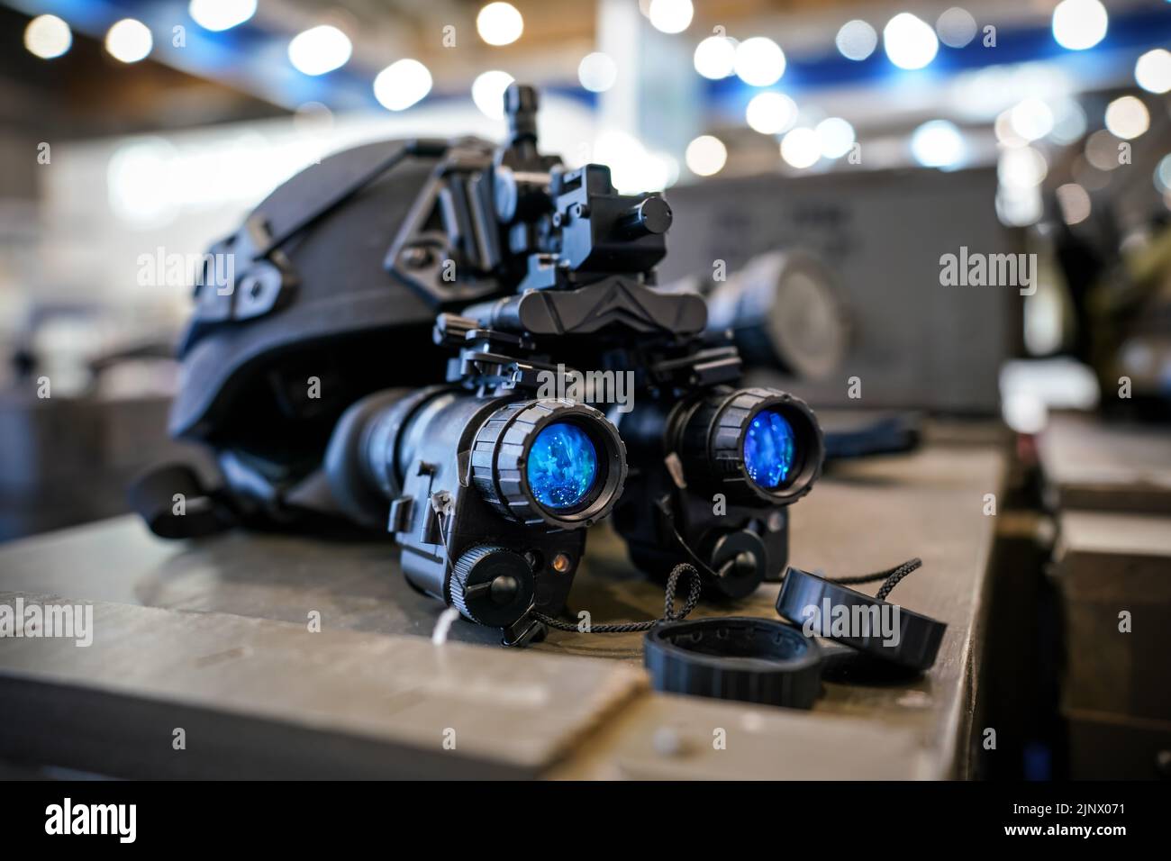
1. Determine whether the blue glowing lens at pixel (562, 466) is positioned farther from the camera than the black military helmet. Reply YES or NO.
NO
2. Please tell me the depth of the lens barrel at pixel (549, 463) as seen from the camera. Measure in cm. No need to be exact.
roughly 38 cm
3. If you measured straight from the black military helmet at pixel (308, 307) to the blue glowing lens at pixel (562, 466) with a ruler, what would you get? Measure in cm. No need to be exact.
roughly 19 cm
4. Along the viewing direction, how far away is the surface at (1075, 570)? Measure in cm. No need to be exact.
roughly 50 cm
